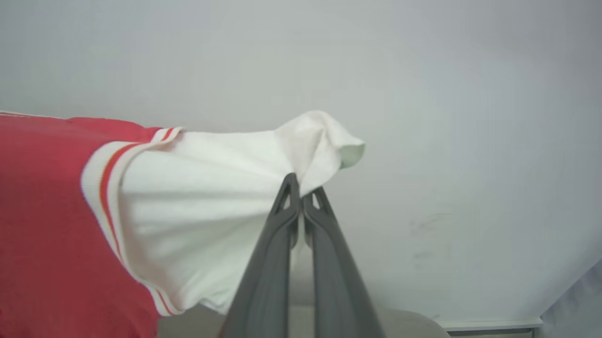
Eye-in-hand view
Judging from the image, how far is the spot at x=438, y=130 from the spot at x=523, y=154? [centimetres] Close to 19.1 cm.
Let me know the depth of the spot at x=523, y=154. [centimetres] Around 41.6 cm.
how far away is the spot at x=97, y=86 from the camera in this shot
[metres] 0.337 m.
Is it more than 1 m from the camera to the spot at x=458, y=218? no
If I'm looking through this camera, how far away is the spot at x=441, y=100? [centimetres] Maybe 36.7 cm.
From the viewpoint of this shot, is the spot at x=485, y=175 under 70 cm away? yes
